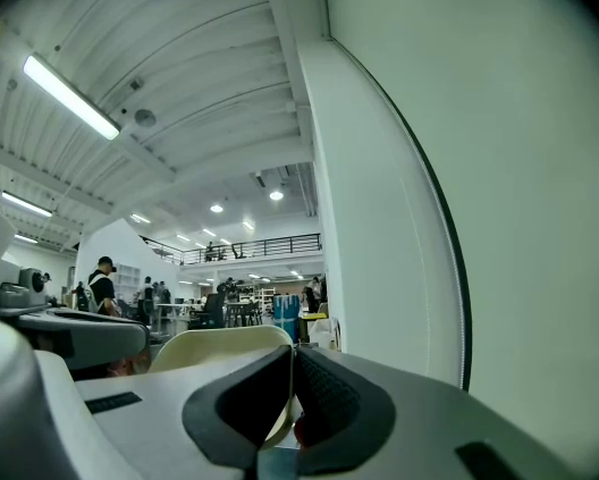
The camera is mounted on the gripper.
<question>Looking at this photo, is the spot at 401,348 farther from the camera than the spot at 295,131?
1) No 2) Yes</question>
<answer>1</answer>
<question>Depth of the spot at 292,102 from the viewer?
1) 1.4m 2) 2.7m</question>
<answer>1</answer>
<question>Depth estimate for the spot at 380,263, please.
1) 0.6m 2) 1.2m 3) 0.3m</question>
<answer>3</answer>
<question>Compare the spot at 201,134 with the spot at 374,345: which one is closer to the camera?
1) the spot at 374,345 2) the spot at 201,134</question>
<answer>1</answer>
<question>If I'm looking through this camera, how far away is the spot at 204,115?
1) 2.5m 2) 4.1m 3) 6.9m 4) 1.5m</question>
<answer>4</answer>
